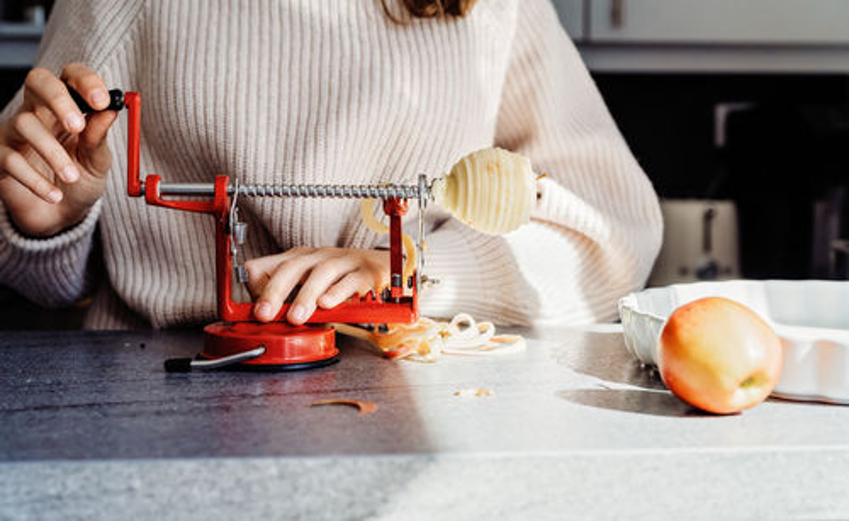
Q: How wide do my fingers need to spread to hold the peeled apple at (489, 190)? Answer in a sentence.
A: I'd estimate 6.5 centimeters.
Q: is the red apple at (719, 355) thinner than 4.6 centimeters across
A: No.
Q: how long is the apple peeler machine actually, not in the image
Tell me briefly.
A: Roughly 27.1 centimeters.
